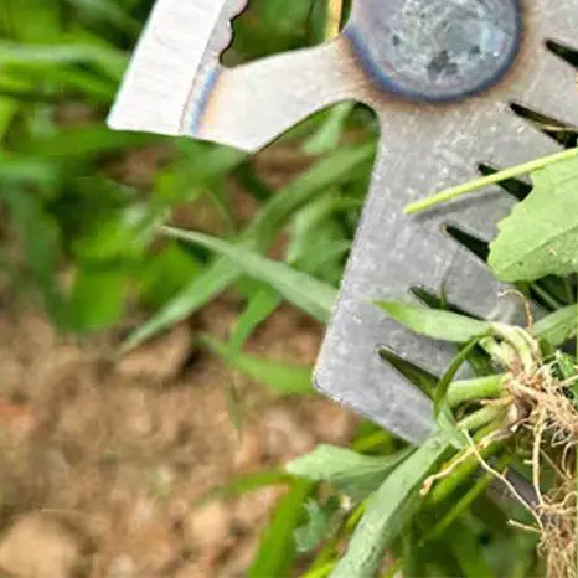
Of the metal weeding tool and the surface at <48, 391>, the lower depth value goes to the metal weeding tool.
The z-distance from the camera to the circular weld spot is 36.7 centimeters.
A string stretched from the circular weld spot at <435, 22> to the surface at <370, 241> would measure 4.3 centimeters.
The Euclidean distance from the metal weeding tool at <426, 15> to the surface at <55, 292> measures 17.8 centimeters.
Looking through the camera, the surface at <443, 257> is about 36.5 centimeters away.
